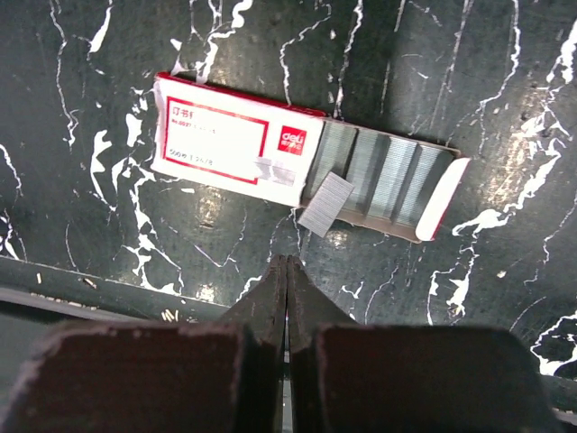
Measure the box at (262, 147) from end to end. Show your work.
Physical size ≈ 12.2 cm
Endpoints: (158, 119), (449, 199)
Size in pixels = √((449 − 158)² + (199 − 119)²) = 302 px
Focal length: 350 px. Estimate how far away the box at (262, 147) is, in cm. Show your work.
Depth = focal length × physical size ÷ size in pixels = 350 × 12.2 ÷ 302 = 14.1 cm
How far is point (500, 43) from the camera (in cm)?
12.6
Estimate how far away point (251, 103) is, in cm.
13.6
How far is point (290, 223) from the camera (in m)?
0.17
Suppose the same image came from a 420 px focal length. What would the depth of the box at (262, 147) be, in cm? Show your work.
Depth = focal length × physical size ÷ size in pixels = 420 × 12.2 ÷ 302 = 17.0 cm
